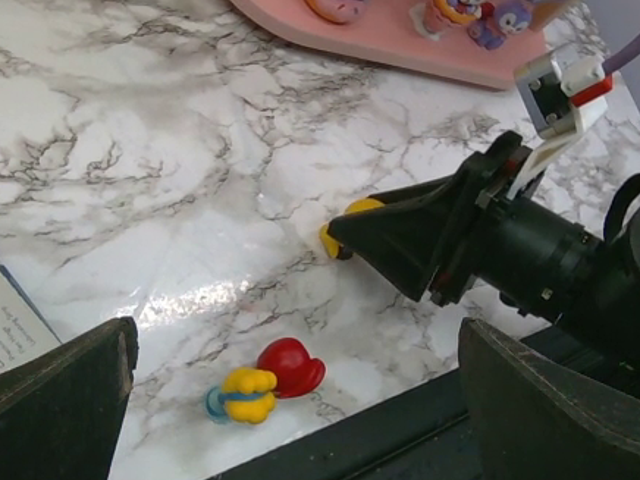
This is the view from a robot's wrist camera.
<question>Which is closer to the camera if you compare pixel [195, 298] and pixel [163, 41]?</question>
<answer>That would be pixel [195, 298].</answer>
<question>Which of the two, pixel [338, 353] or pixel [560, 166], is further from the camera?</question>
<answer>Pixel [560, 166] lies farther out.</answer>
<question>How far is pixel [323, 71] from me, looking through this camera?</question>
<answer>I'd estimate 0.492 meters.</answer>
